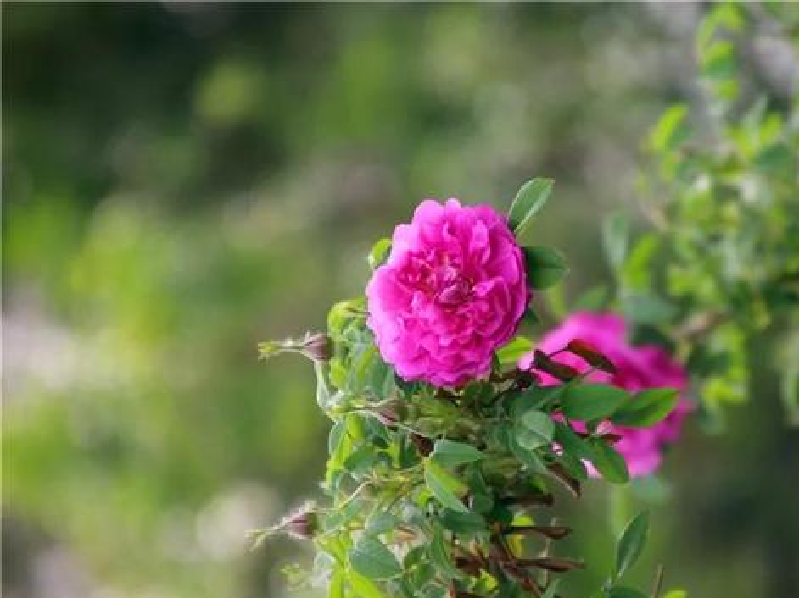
What does the pink rose near (448, 293) measure across?
[A] 6.1 cm
[B] 34.4 cm
[C] 19.3 cm
[D] 10.9 cm
Answer: A
Range to the small green leaflet near (631, 544)?
[A] 78.2 cm
[B] 8.5 cm
[C] 17.8 cm
[D] 37.3 cm
Answer: A
what depth is the pink rose near (448, 293) at
[A] 74.4 cm
[B] 128.6 cm
Answer: A
In three-dimensional space, how far apart are the pink rose near (448, 293) and the small green leaflet near (631, 544)?
[A] 18.6 cm
[B] 11.2 cm
Answer: B
Roughly how long would you say the small green leaflet near (631, 544) is, in cm?
Answer: 2.4 cm.
